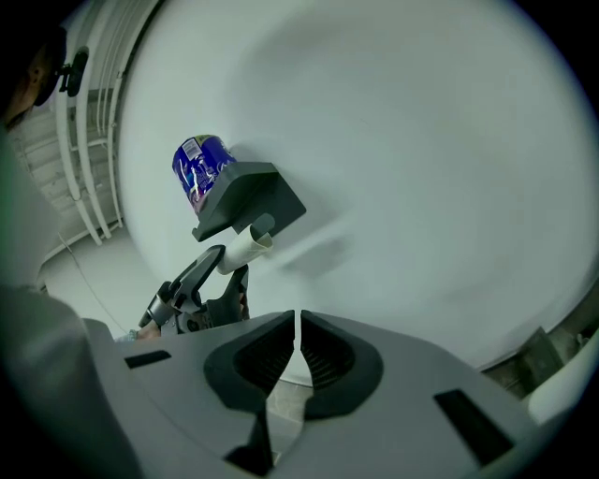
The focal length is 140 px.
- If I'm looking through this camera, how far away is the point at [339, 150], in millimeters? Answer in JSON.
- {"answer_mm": 166}
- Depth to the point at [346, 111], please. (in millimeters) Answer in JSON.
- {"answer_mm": 139}
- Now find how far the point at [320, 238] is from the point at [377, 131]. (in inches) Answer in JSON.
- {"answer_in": 6.9}
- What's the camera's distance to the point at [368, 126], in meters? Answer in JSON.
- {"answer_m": 0.139}
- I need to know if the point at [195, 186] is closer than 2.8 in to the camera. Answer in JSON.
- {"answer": false}
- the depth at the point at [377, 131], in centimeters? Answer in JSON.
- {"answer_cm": 13.7}
